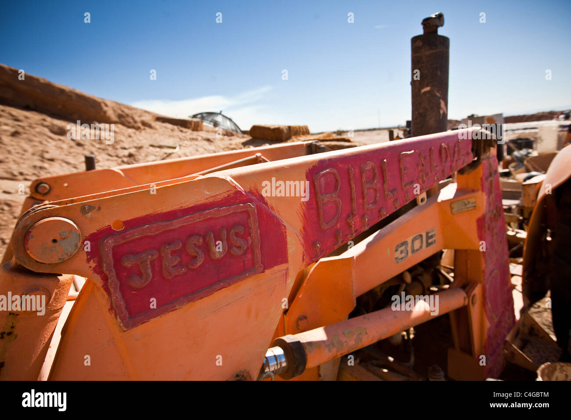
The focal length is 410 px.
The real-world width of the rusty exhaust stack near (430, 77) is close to 17 centimetres.
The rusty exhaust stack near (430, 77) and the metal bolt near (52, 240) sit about 179 centimetres from each other.
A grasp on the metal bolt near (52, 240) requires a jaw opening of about 8 centimetres.
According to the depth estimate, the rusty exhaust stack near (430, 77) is 189 centimetres from the camera.
